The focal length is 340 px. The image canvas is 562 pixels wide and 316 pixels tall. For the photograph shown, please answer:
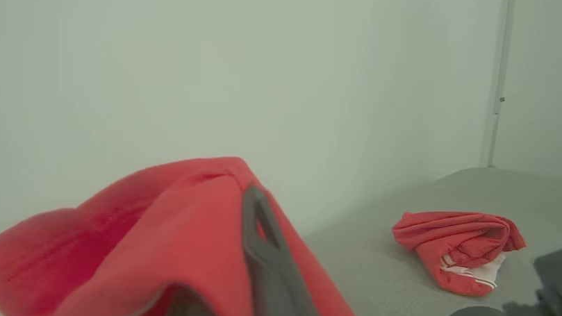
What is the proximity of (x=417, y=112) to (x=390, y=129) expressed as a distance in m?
0.154

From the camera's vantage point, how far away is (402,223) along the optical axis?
626 mm

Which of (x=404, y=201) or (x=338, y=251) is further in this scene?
(x=404, y=201)

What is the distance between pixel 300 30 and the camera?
0.784 meters

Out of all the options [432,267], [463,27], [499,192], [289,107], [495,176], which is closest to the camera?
[432,267]

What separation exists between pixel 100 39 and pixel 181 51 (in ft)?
0.459

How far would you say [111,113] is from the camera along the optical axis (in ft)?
1.760

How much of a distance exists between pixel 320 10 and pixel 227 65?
0.290m

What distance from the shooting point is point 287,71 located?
0.785m

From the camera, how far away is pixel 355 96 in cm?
98.0

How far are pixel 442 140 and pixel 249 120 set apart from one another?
2.981 ft

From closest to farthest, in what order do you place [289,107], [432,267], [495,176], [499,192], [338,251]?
[432,267] < [338,251] < [289,107] < [499,192] < [495,176]

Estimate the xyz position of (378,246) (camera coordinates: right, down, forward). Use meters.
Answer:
(0.191, 0.172, 0.673)

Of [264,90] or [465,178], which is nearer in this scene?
[264,90]

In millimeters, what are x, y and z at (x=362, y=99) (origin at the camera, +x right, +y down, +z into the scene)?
(231, -166, 1002)

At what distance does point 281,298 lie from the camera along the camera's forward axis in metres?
0.069

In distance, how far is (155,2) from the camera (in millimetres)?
552

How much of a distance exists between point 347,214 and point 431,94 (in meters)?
0.530

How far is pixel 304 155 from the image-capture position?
888mm

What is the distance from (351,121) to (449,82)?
19.44 inches

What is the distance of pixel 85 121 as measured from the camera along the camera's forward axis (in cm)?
50.9

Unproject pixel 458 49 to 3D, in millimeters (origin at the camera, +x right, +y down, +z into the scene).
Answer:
(612, -375, 1239)
